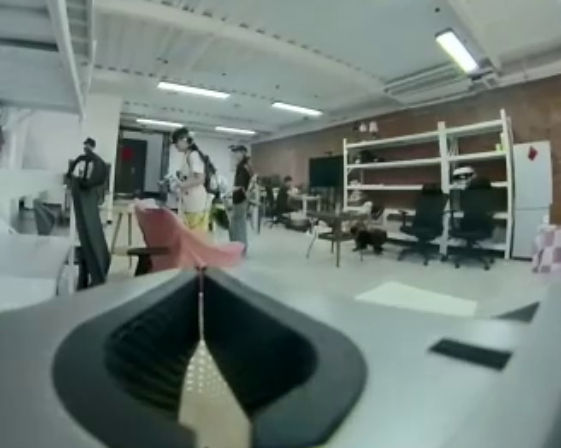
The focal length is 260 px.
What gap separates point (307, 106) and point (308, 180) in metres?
1.629

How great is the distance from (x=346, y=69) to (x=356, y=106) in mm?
1486

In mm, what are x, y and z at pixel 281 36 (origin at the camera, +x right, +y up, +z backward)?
(141, 2265, -2691)

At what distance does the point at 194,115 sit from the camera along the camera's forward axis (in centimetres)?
491.6

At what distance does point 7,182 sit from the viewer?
9.31 inches

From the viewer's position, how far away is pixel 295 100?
4.776 m

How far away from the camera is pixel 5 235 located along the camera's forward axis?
3.407ft

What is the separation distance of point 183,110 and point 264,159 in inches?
90.01

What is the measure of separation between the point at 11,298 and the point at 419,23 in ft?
13.326

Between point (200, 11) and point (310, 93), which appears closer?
point (200, 11)

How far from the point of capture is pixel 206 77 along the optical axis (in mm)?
3705

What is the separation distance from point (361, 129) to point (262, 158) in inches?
94.54

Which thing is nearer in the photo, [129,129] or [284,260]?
[284,260]

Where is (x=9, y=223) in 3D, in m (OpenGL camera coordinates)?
(-1.685, -0.138, -1.117)

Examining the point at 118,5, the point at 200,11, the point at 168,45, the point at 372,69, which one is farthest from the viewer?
the point at 372,69

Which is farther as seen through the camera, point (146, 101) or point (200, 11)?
point (146, 101)

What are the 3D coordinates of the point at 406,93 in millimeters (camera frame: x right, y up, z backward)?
(2419, 2180, -4333)

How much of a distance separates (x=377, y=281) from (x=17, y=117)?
11.822ft

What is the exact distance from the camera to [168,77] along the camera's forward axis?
11.706 feet

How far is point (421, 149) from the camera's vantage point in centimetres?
459.6

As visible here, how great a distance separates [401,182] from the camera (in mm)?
4896

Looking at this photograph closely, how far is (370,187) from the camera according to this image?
5181 millimetres

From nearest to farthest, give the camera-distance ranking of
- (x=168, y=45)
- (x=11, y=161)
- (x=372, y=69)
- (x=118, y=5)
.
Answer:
1. (x=11, y=161)
2. (x=118, y=5)
3. (x=168, y=45)
4. (x=372, y=69)
